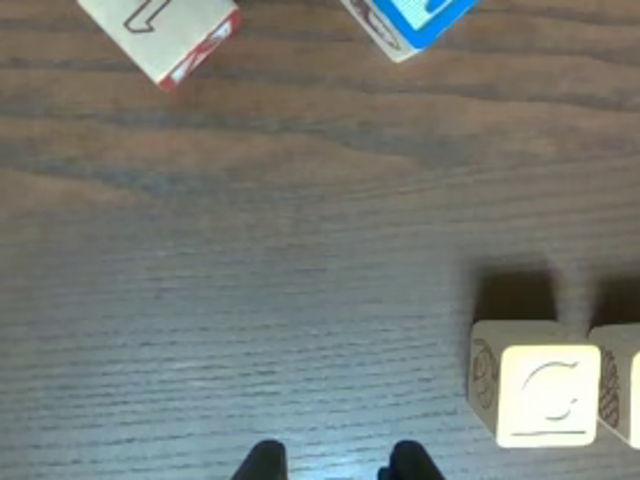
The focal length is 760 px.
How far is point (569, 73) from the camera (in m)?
0.239
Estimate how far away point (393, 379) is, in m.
0.242
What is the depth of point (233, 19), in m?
0.207
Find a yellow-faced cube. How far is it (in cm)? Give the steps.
Location: (534, 372)
Edges: (469, 384), (597, 384)
Size in pixels = 597 - 469 = 128 px
Real size ≈ 3.8 cm
Depth = focal length * real size / size in pixels = 760 * 3.8 / 128 = 22.6 cm
